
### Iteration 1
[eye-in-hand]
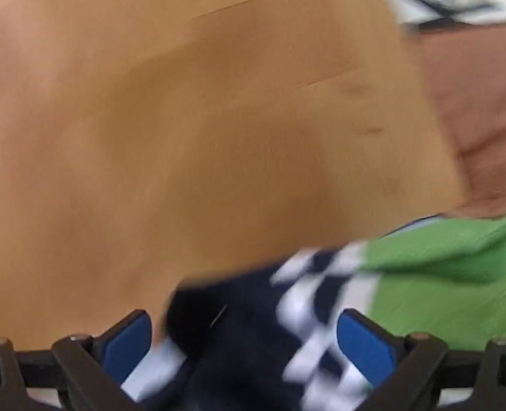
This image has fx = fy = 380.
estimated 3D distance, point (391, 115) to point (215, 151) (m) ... 0.224
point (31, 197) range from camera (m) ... 0.360

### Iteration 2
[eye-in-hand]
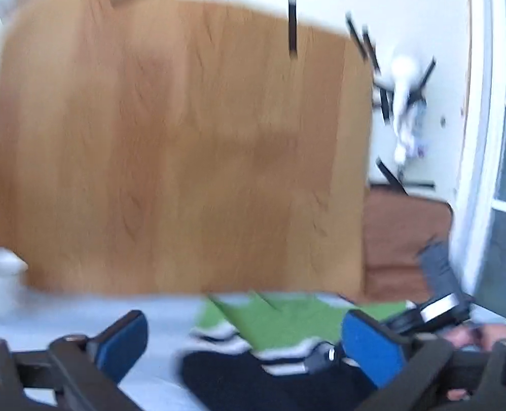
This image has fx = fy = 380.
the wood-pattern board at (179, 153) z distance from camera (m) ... 0.656
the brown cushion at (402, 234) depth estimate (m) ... 0.851
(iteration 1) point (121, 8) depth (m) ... 0.335
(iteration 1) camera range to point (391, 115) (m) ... 0.445
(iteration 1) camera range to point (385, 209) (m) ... 0.477
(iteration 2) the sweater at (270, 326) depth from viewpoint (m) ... 0.572
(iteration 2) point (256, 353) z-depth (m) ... 0.501
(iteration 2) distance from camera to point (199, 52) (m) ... 0.627
